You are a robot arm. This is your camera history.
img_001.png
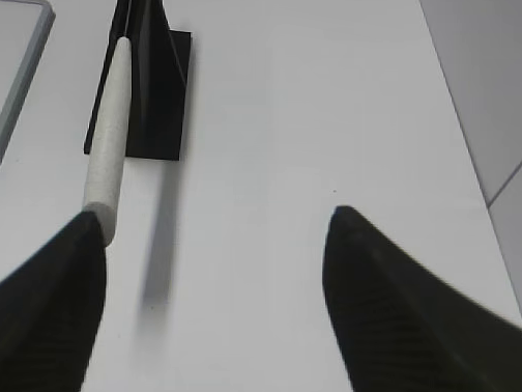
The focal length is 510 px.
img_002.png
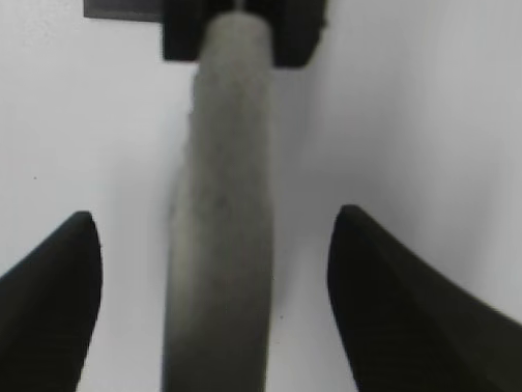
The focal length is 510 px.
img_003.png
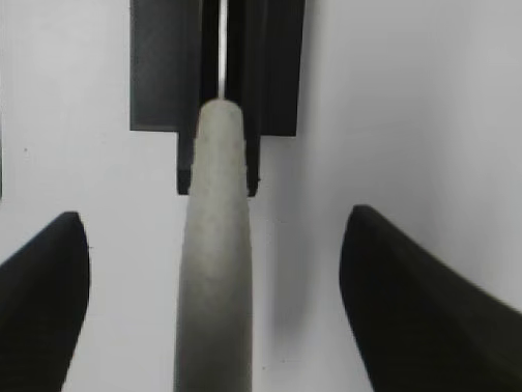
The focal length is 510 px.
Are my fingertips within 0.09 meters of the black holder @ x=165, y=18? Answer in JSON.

{"value": false}

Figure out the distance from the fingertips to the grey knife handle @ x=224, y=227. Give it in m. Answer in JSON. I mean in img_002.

{"value_m": 0.061}

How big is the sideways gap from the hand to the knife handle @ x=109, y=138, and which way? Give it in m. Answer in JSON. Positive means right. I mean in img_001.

{"right_m": -0.055}

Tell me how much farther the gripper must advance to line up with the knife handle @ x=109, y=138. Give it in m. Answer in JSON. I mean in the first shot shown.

{"value_m": 0.151}

